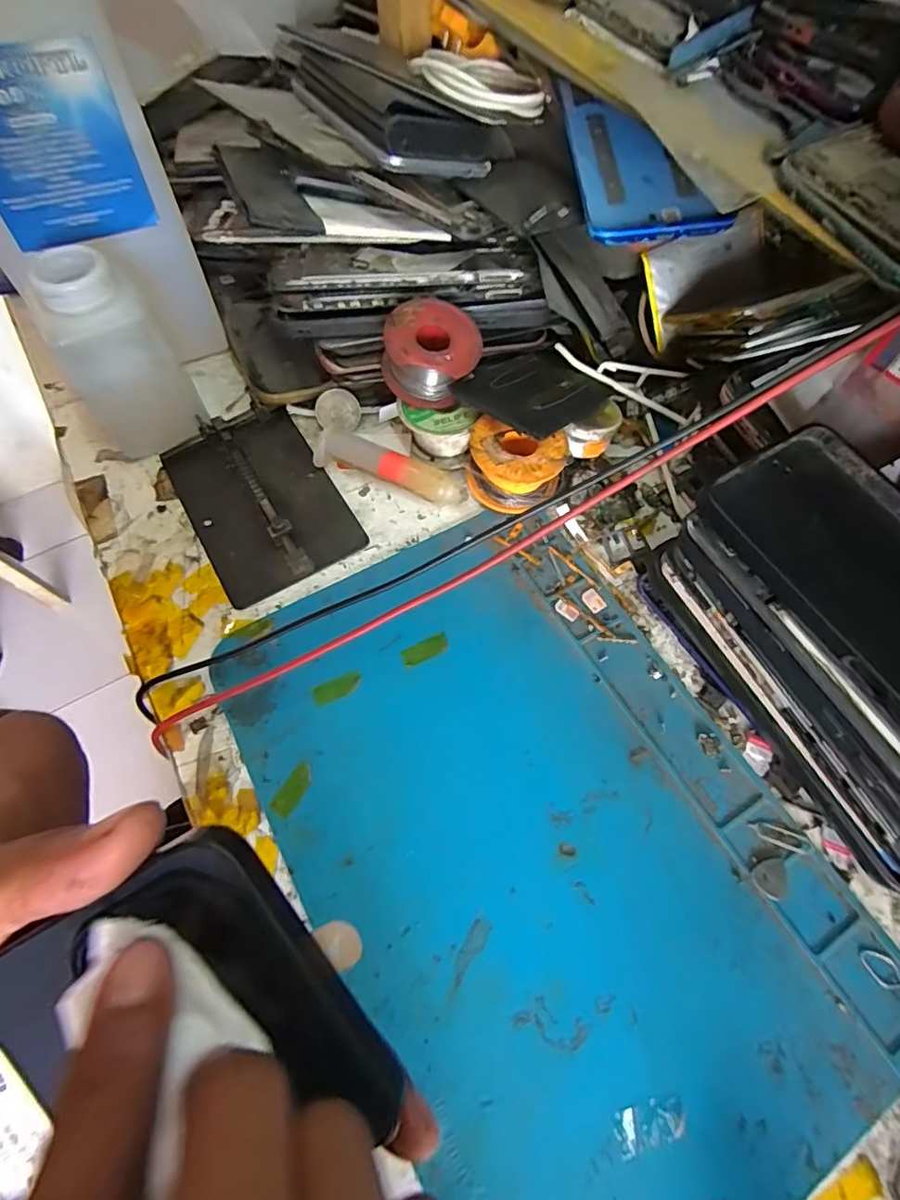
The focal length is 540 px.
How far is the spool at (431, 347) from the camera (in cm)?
30.3
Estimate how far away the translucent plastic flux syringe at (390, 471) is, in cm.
31.1
